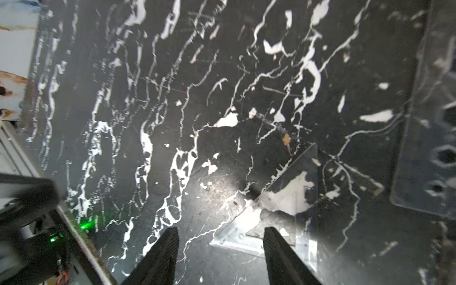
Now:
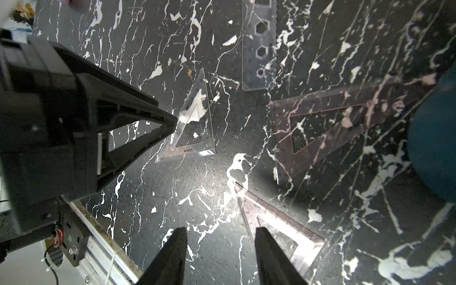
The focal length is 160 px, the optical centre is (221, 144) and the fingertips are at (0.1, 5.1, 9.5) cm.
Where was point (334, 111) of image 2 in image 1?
out of view
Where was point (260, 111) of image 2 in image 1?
[419, 244]
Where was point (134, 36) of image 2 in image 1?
[195, 59]
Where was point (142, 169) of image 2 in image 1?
[188, 242]
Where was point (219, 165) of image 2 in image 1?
out of view
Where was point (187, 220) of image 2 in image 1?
out of view
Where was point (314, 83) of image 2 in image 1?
out of view
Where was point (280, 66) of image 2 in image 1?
out of view
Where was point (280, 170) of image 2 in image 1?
out of view
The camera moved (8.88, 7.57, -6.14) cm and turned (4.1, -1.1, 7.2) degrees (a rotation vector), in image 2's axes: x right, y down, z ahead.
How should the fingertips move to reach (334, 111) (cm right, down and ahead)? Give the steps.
Same point in image 1: out of view, so can't triangulate
Depth by eye: about 12.6 cm
Right of the camera = (x - centre x) * depth / focal length = (334 - 221) * 12.6 / 160 = 8.9 cm
Down from the camera = (y - centre y) * depth / focal length = (111 - 144) * 12.6 / 160 = -2.6 cm
From the fingertips = (right, down, depth) - fingertips = (8.9, -2.6, 12.6) - (0.1, 5.1, 9.5) = (8.8, -7.7, 3.1) cm
Between the fingers? no
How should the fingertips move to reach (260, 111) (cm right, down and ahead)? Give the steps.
Same point in image 1: (419, 244)
Lens distortion: small
Without the rotation = (419, 244) rotated by (-4.1, 1.1, -7.2) degrees = (449, 235)
Disparity in x = 449 - 260 = 189 px
Pixels from centre = 449 - 221 = 228 px
Depth = (focal length * move right - pixels from centre * move ahead) / disparity = (160 * 8.88 - 228 * (-6.14)) / 189 = (1420.8 - (-1399.92)) / 189 = 2820.72 / 189 = 14.9 cm
Right of the camera: about 3.7 cm
Down from the camera: about -2.9 cm
From the fingertips = (right, down, depth) - fingertips = (3.7, -2.9, 14.9) - (0.1, 5.1, 9.5) = (3.6, -8.0, 5.4) cm
Between the fingers? no
